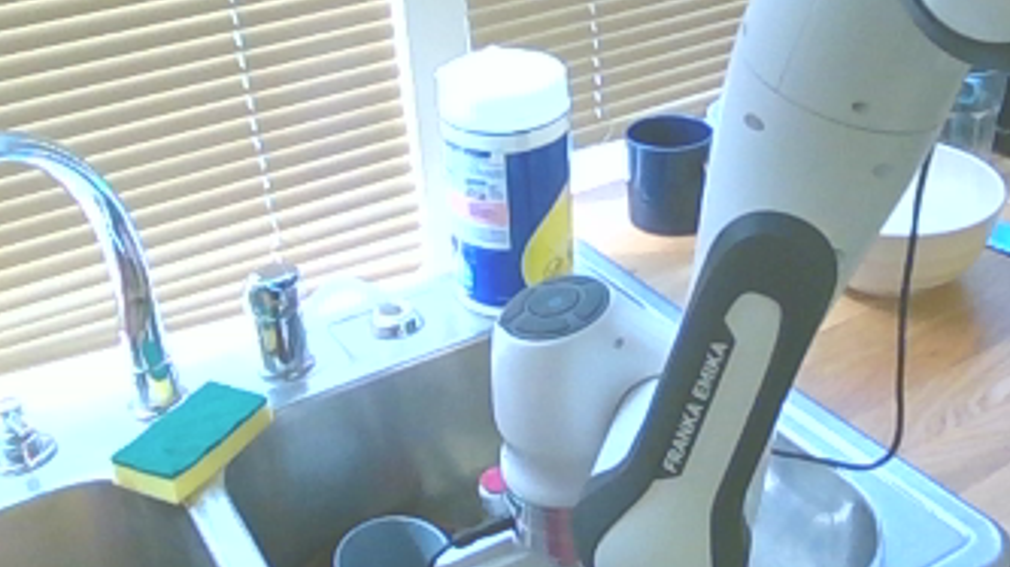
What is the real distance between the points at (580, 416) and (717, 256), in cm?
20.5
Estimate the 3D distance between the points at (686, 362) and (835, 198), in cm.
10.5
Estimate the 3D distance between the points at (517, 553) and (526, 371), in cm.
15.2
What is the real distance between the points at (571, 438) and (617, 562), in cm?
11.1
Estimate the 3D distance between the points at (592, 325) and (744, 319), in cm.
16.3
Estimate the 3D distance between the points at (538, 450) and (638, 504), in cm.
13.1
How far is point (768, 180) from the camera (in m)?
0.550
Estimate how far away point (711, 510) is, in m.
0.597
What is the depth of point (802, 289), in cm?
55.1
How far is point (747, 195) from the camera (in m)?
0.554
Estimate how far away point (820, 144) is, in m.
0.536
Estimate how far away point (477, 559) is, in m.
0.778
